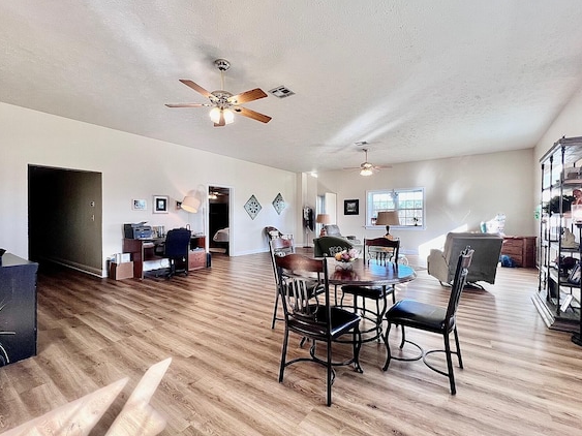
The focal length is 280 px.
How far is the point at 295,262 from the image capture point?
6.50 feet

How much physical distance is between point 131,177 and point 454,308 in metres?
6.17

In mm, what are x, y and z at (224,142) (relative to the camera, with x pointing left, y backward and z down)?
(1505, -6473, -1735)

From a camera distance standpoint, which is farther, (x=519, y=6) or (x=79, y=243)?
(x=79, y=243)

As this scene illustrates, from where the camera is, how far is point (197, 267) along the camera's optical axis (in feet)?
21.2

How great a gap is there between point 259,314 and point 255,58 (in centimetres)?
296

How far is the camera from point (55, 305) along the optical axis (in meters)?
3.89

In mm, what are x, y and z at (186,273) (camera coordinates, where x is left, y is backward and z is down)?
(2188, -5932, 1162)

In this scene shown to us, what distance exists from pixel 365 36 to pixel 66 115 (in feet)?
16.5

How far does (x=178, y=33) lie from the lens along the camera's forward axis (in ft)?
8.75

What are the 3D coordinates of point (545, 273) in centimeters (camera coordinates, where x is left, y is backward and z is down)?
(-354, -387, 77)

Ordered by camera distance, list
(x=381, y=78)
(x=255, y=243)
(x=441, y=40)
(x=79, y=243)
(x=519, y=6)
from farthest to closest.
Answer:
(x=255, y=243) > (x=79, y=243) > (x=381, y=78) > (x=441, y=40) > (x=519, y=6)

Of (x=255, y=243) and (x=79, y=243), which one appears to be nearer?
(x=79, y=243)

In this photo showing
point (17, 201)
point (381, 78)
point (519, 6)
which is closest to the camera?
point (519, 6)

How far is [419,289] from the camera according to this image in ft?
15.0

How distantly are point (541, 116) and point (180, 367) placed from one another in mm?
6551

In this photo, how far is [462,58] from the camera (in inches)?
120

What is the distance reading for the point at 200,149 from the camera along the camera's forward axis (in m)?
7.14

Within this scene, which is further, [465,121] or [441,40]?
[465,121]

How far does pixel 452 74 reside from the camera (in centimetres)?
339

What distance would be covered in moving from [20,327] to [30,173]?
681 centimetres

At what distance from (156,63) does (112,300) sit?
3276 mm

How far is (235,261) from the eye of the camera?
747cm
